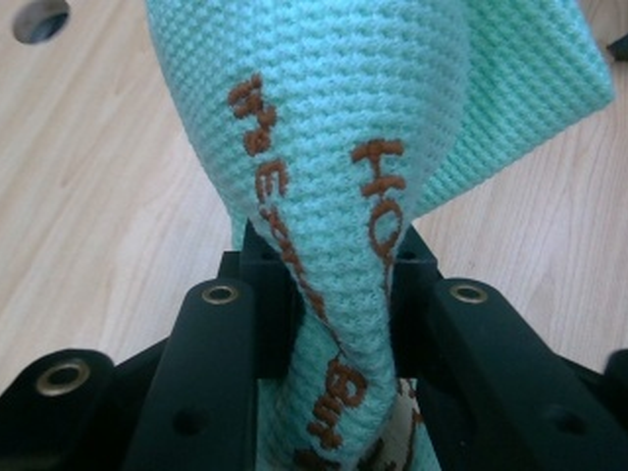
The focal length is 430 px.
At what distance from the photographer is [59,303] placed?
0.243 m

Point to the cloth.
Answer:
(336, 148)

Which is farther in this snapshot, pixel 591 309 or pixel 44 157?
pixel 44 157

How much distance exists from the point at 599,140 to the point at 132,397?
0.912ft

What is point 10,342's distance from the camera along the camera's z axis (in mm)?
238

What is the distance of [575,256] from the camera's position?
0.760 ft

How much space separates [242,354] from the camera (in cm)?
6.2

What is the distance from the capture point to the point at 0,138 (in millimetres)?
281

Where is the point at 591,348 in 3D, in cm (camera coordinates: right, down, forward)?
(13.7, 5.6, 21.7)

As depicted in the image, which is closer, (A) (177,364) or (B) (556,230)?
(A) (177,364)

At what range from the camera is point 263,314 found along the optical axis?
0.274ft

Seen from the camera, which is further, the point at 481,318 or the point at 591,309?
the point at 591,309

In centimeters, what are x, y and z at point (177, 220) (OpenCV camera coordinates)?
(-8.2, -0.9, 25.2)

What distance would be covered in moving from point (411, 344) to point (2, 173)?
0.300 metres

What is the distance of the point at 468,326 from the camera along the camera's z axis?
0.070 m

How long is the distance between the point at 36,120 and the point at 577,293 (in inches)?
13.78

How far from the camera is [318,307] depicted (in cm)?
7.5

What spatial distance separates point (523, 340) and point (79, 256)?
253mm
